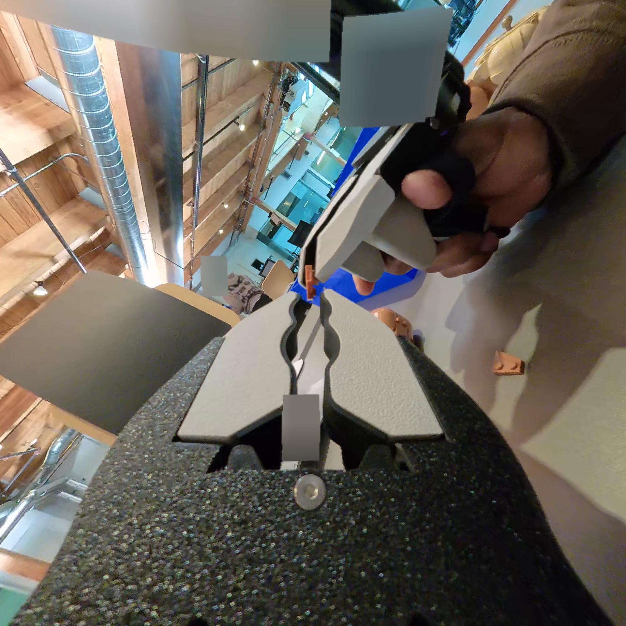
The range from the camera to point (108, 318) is 1.9 ft.
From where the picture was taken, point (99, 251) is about 13.2 ft away.
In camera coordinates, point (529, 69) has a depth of 0.5 ft.
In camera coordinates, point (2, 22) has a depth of 6.0 ft.
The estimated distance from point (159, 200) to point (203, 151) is 6.8 ft.
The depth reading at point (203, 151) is 15.9 ft.
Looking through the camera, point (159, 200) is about 11.3 ft away.
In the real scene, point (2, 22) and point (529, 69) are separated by 11.2 ft, point to point.
